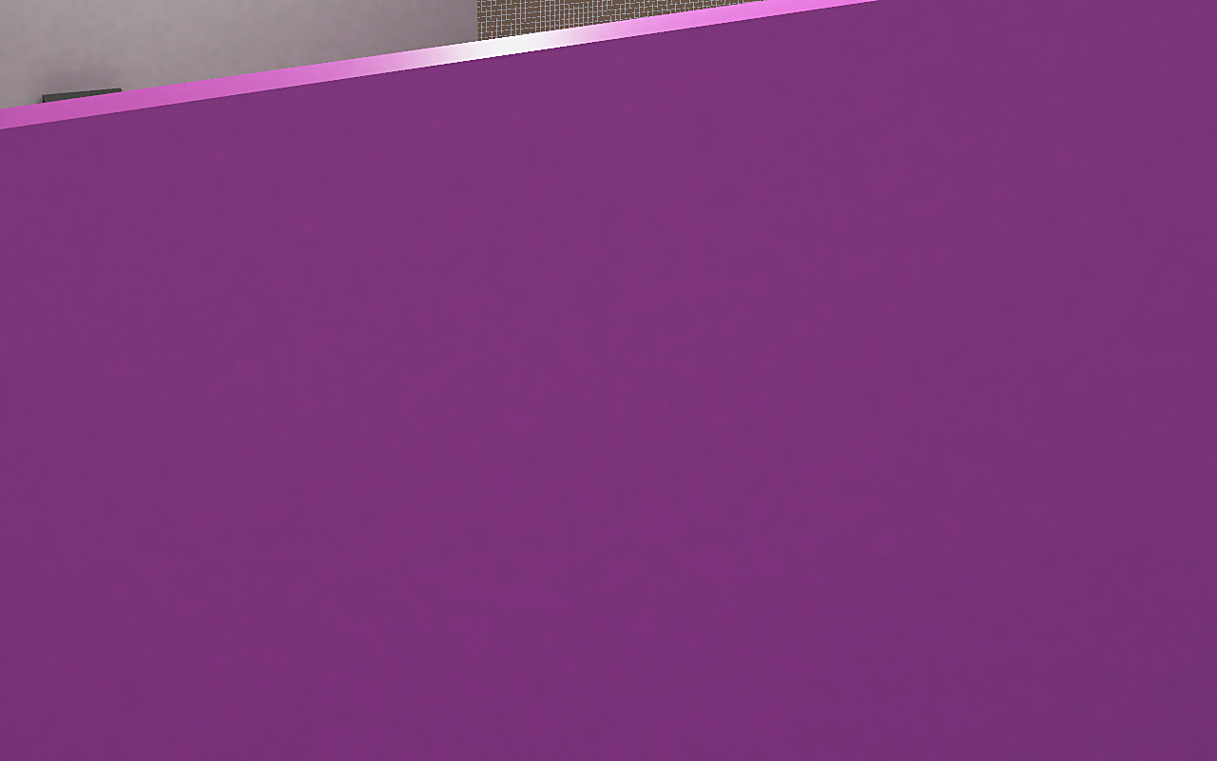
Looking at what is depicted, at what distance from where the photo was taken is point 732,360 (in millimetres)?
728

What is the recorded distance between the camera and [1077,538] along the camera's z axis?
2.917 feet

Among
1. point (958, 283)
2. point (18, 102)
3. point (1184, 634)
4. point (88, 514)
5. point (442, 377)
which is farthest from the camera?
point (18, 102)

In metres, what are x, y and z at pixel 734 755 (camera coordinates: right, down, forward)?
(0.055, 0.164, 0.815)

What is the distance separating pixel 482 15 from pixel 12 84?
3.564 metres

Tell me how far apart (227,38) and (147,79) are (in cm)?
6.5

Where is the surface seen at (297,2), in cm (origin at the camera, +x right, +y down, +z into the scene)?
(-22.9, -27.8, 137.2)

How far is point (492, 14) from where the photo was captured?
4.817 metres

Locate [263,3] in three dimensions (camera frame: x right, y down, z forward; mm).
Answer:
(-252, -276, 1363)

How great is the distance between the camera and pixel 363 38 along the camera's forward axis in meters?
1.401

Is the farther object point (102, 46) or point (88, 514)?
point (102, 46)

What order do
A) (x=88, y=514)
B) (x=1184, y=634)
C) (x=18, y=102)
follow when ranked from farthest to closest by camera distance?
(x=18, y=102) → (x=1184, y=634) → (x=88, y=514)

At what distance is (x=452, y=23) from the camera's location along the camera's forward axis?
55.98 inches

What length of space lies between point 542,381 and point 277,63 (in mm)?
774

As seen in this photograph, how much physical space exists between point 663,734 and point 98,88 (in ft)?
2.528

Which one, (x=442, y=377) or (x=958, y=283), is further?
(x=958, y=283)

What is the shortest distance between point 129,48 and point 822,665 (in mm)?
770

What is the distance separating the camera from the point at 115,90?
134.1 cm

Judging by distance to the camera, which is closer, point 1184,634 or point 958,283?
point 958,283

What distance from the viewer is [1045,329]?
820mm

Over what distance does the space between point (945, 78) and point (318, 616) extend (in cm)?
31.9

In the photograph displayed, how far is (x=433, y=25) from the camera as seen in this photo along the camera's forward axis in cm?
141.7

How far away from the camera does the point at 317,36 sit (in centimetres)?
138.8
